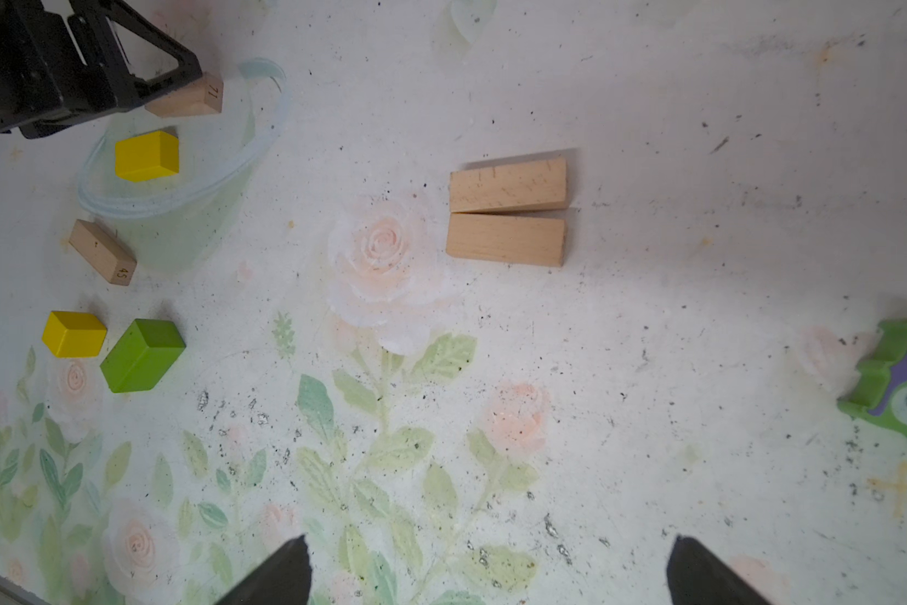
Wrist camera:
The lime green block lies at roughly 308 mm from the camera.
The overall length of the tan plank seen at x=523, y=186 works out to 74 mm.
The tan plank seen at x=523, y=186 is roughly 27 mm across.
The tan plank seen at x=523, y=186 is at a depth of 224 mm.
